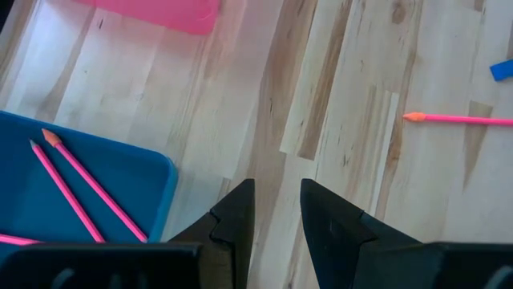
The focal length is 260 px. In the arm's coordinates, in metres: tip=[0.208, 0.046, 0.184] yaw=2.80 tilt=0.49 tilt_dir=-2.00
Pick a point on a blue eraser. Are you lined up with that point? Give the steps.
Blue eraser: pixel (498, 72)
Going straight down, the gripper lands at: (259, 186)
Gap right in the image ≈ 0.317 m
Gap up in the image ≈ 0.149 m
Image right, in the arm's axes = (cos(yaw), sin(yaw)) = (cos(2.80), sin(2.80)) = (-0.942, 0.335)
Image up, in the arm's axes = (-sin(yaw), cos(yaw)) = (-0.335, -0.942)
Move = gap right × image right + gap up × image up = 0.317 × (-0.942, 0.335) + 0.149 × (-0.335, -0.942) = (-0.349, -0.034) m
Target = tip + move = (0.208, 0.046) + (-0.349, -0.034) = (-0.141, 0.012) m
Length of the move = √((-0.349)² + (-0.034)²) = 0.351 m
Lined up (within 0.02 m)? 0.351 ≥ 0.02, so no
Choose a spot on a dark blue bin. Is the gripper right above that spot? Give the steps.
Dark blue bin: pixel (136, 173)
Going straight down, the gripper lands at: (259, 186)
Gap right in the image ≈ -0.144 m
Gap up in the image ≈ 0.016 m
Image right, in the arm's axes = (cos(yaw), sin(yaw)) = (cos(2.80), sin(2.80)) = (-0.942, 0.335)
Image up, in the arm's axes = (-sin(yaw), cos(yaw)) = (-0.335, -0.942)
Move = gap right × image right + gap up × image up = -0.144 × (-0.942, 0.335) + 0.016 × (-0.335, -0.942) = (0.130, -0.063) m
Target = tip + move = (0.208, 0.046) + (0.130, -0.063) = (0.338, -0.017) m
Length of the move = √(0.130² + (-0.063)²) = 0.144 m
Lined up (within 0.02 m)? 0.144 ≥ 0.02, so no
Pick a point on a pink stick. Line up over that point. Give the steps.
Pink stick: pixel (42, 156)
Going straight down, the gripper lands at: (259, 186)
Gap right in the image ≈ -0.250 m
Gap up in the image ≈ 0.035 m
Image right, in the arm's axes = (cos(yaw), sin(yaw)) = (cos(2.80), sin(2.80)) = (-0.942, 0.335)
Image up, in the arm's axes = (-sin(yaw), cos(yaw)) = (-0.335, -0.942)
Move = gap right × image right + gap up × image up = -0.250 × (-0.942, 0.335) + 0.035 × (-0.335, -0.942) = (0.224, -0.117) m
Target = tip + move = (0.208, 0.046) + (0.224, -0.117) = (0.432, -0.071) m
Length of the move = √(0.224² + (-0.117)²) = 0.253 m
Already lined up (within 0.02 m)? 0.253 ≥ 0.02, so no
